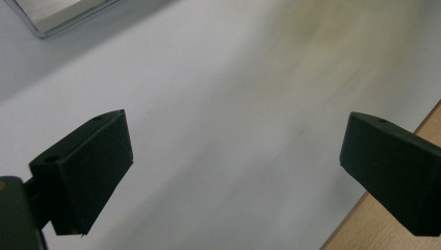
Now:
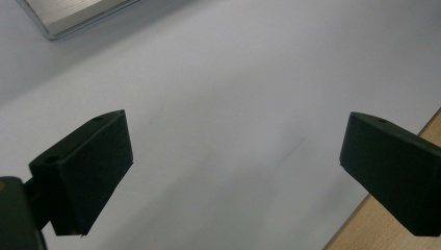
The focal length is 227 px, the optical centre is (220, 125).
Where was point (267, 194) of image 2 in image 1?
[267, 189]
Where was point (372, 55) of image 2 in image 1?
[372, 43]
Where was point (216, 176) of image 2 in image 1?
[214, 173]
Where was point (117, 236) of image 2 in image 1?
[114, 237]
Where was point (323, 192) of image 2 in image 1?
[324, 185]
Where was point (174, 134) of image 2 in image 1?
[170, 131]
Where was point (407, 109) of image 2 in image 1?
[408, 98]
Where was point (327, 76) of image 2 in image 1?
[325, 66]
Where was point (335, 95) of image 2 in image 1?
[334, 85]
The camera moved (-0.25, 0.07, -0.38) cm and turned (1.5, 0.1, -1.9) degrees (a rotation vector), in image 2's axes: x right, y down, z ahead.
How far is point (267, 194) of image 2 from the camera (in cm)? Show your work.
Match in image 1: (267, 189)
Lens distortion: small
With the camera's turn undone = (267, 189) rotated by (-1.5, -0.1, 1.9) degrees = (265, 197)
Shift in y = 197 - 194 = 3 px, too small to triangulate
Estimated depth ≈ 12.7 cm
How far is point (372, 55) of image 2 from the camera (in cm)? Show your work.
Match in image 1: (372, 43)
Lens distortion: small
With the camera's turn undone = (372, 43) rotated by (-1.5, -0.1, 1.9) degrees = (373, 55)
Shift in x = 373 - 372 = 1 px, too small to triangulate
Estimated depth ≈ 18.0 cm
